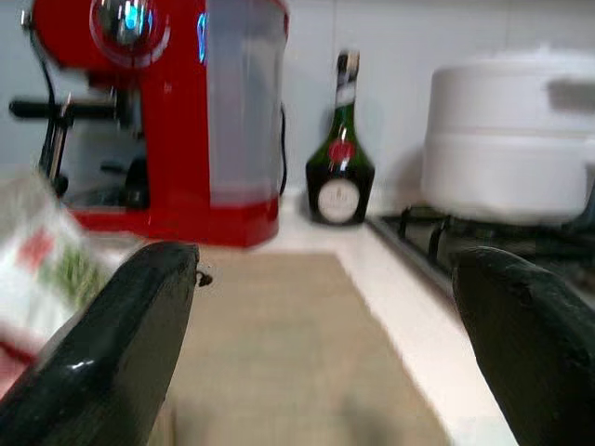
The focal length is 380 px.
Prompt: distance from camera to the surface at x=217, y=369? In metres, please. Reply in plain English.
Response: The surface at x=217, y=369 lies at roughly 0.205 metres from the camera.

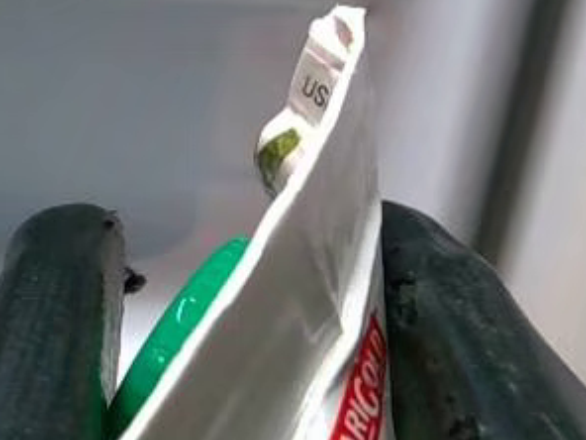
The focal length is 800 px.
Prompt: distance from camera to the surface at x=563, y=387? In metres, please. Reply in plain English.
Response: The surface at x=563, y=387 lies at roughly 0.069 metres from the camera.

